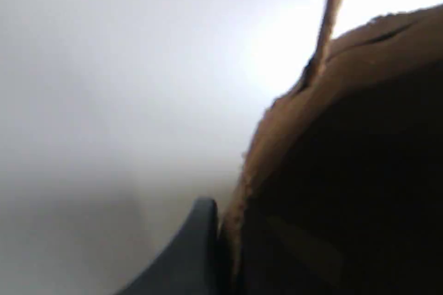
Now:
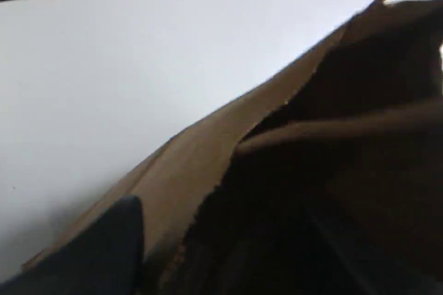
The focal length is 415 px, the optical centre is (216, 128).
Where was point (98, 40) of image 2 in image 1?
out of view
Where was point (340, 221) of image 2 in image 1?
on the gripper
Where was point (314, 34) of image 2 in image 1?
out of view
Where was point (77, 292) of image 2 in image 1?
on the gripper
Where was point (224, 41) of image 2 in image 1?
out of view
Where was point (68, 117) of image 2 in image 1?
out of view
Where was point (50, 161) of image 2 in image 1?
[46, 1]
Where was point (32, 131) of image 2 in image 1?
out of view
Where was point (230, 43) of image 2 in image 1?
out of view
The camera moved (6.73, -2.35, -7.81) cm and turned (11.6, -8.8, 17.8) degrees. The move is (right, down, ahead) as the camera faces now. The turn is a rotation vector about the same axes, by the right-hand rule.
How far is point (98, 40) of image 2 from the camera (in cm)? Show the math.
Match in image 1: out of view, so can't triangulate
Depth ≈ 39.8 cm
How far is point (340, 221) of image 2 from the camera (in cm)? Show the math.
Match in image 1: it moves with the camera, so can't triangulate
Depth ≈ 10.2 cm
